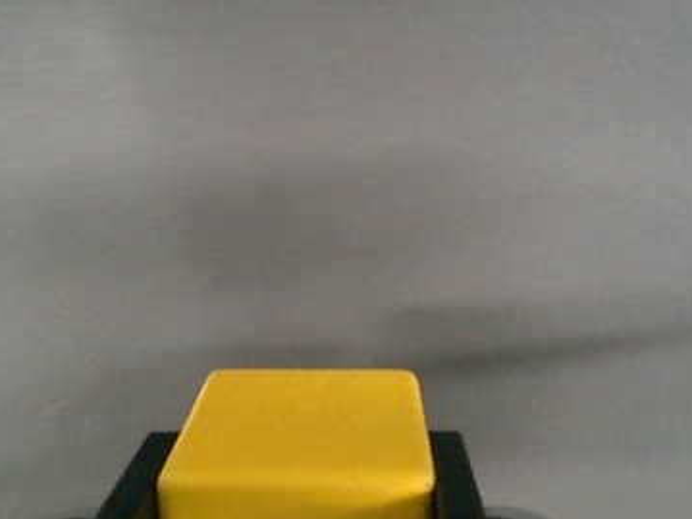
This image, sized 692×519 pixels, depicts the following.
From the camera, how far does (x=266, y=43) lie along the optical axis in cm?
20.8

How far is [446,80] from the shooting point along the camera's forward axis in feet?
0.682

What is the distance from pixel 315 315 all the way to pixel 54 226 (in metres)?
0.085

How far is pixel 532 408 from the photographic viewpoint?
0.234 m

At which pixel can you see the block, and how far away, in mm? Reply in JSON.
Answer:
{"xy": [293, 496], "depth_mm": 130}

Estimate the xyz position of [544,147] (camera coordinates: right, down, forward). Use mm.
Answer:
(56, -32, 211)

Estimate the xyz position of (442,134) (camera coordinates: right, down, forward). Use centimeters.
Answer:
(2.7, -3.6, 21.2)

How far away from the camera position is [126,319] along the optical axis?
23.5 centimetres

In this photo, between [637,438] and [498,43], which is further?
[637,438]

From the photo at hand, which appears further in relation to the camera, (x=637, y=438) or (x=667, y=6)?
(x=637, y=438)

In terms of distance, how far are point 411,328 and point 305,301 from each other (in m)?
0.033

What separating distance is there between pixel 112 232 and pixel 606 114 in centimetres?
14.9

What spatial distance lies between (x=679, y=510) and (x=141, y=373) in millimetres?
176

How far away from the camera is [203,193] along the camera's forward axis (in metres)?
0.222

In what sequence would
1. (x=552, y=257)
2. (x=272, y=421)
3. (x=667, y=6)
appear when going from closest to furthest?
(x=272, y=421) → (x=667, y=6) → (x=552, y=257)

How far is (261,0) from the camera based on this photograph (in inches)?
8.08

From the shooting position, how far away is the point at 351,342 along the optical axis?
0.760ft

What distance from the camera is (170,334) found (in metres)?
0.236
